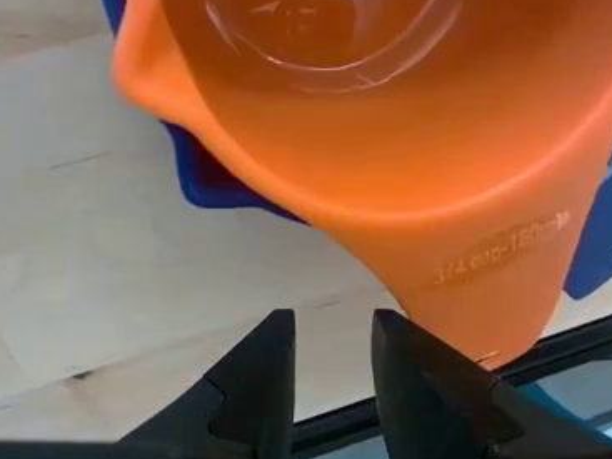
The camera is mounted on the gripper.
the orange cup at (404, 89) horizontal side vs hand ... right
vertical fingertip jog to the orange cup at (404, 89) in wrist frame ... 0.05 m up
measured depth of the orange cup at (404, 89) ... 0.12 m
